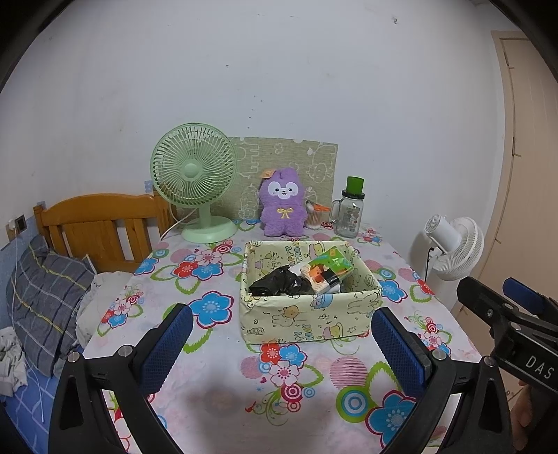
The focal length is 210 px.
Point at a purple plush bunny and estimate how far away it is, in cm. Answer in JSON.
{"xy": [283, 206], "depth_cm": 61.5}
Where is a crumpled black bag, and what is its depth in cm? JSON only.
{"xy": [279, 285], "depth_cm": 29.4}
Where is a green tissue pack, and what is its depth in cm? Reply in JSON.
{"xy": [331, 260], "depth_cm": 33.5}
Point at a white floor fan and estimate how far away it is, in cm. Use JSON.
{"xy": [453, 244], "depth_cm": 65.1}
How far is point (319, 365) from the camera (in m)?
0.27
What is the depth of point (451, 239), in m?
0.65
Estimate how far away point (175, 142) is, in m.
0.41
